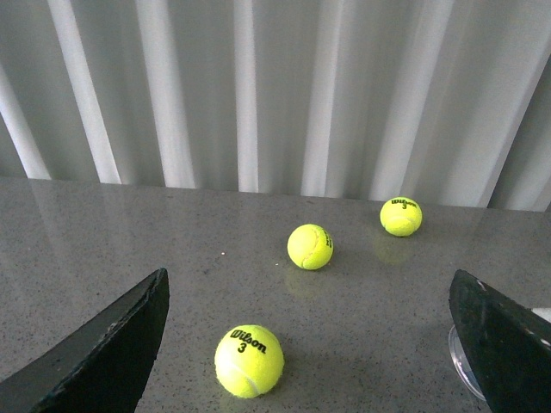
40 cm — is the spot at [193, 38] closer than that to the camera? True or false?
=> false
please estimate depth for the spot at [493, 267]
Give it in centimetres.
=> 54.0 cm from the camera.
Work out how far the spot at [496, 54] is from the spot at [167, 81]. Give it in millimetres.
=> About 552 mm apart.
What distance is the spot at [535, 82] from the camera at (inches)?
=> 22.3 in from the camera.
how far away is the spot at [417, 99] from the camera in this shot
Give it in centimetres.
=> It's about 58.8 cm away.
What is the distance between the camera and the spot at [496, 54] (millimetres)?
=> Looks like 559 mm.
